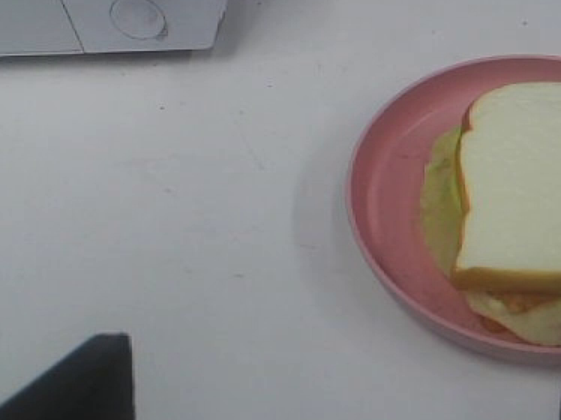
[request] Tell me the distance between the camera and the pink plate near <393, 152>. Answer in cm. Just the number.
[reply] 46
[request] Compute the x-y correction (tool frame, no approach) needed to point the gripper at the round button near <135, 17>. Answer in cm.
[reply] left: 13, up: 0
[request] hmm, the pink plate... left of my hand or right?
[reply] right
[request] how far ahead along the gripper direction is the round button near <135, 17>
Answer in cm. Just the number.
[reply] 42
